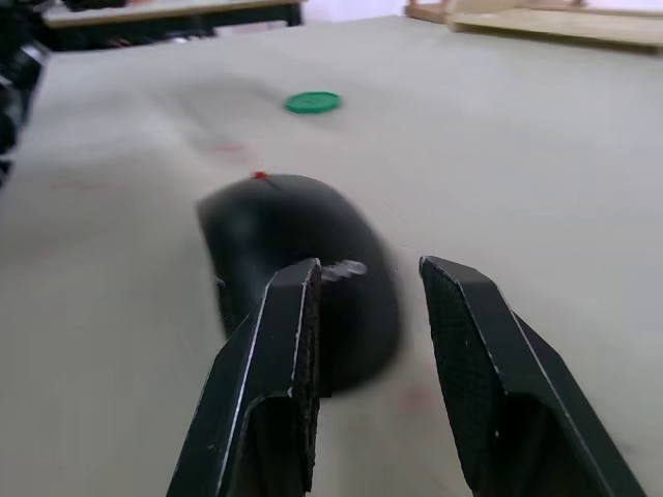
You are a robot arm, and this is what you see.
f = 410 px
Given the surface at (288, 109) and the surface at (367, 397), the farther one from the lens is the surface at (288, 109).
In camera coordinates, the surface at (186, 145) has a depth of 288 mm.
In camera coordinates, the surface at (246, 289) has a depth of 127 mm.
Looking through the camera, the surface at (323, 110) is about 334 mm away.
